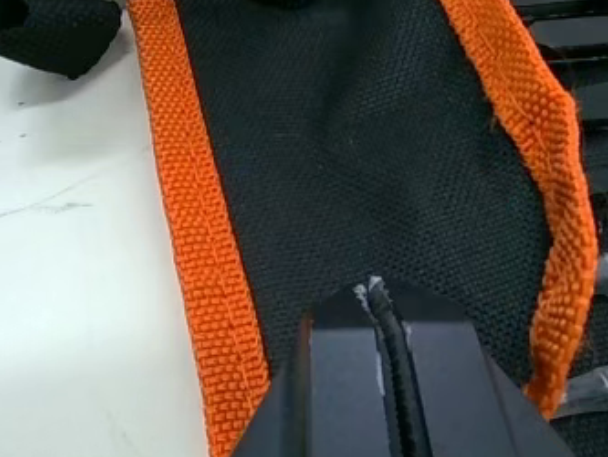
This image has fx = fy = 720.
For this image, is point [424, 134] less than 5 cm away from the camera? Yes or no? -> No.
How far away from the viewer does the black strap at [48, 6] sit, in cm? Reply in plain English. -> The camera is separated from the black strap at [48, 6] by 13.8 cm.
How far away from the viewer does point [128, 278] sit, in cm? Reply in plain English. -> In camera coordinates, point [128, 278] has a depth of 12.2 cm.
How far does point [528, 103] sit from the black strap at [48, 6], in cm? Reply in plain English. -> The distance from the black strap at [48, 6] to point [528, 103] is 9.1 cm.
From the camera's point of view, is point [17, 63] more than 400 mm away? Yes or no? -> No.
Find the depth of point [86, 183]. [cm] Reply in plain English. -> The camera is separated from point [86, 183] by 13.4 cm.
